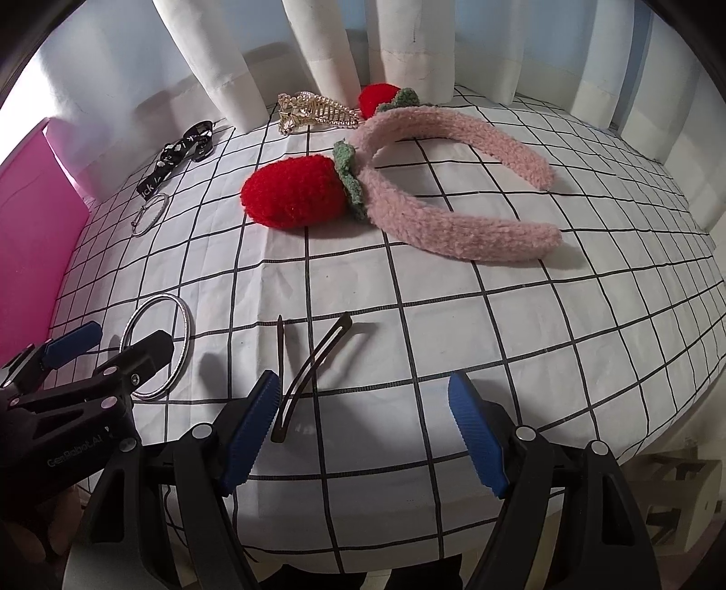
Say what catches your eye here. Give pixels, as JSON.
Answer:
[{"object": "large silver bangle", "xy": [187, 331]}]

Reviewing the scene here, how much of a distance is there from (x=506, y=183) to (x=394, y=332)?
0.486 feet

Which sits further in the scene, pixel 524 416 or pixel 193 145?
pixel 193 145

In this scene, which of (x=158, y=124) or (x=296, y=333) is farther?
(x=158, y=124)

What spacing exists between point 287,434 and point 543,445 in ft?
0.338

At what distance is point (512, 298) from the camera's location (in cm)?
13.6

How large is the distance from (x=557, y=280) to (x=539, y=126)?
0.742 ft

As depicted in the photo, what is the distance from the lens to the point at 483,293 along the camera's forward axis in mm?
139

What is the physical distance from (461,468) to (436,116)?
9.40 inches

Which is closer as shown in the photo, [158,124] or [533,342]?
[533,342]

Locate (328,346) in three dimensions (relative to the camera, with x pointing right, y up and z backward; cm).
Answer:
(-1.7, -1.8, -13.3)

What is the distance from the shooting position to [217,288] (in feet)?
0.500

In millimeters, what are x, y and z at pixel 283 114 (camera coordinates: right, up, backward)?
(-77, 188, -211)

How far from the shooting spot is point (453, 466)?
10.3cm

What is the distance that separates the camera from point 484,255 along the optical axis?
13.8 cm

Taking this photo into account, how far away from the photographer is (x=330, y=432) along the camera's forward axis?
0.375ft

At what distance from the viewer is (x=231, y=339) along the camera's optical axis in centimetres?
13.7

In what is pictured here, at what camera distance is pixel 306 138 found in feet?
0.716
